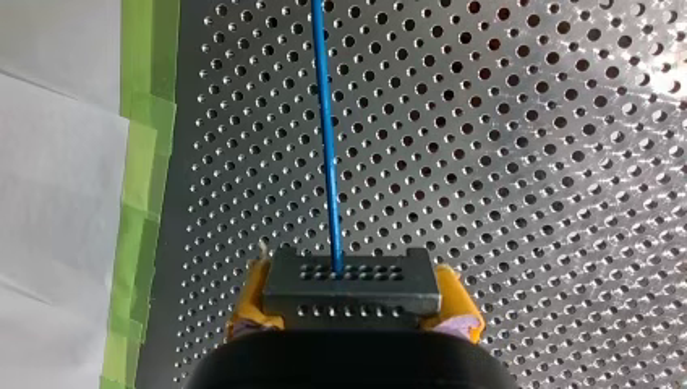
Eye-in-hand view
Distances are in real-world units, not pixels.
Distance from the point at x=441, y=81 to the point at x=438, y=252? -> 137 mm
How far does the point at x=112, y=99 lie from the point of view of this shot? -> 417 mm
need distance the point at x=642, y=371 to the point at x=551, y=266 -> 120 mm
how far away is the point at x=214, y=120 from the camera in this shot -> 402 mm
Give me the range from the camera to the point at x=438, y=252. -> 402 mm
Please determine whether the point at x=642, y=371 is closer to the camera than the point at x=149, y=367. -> yes
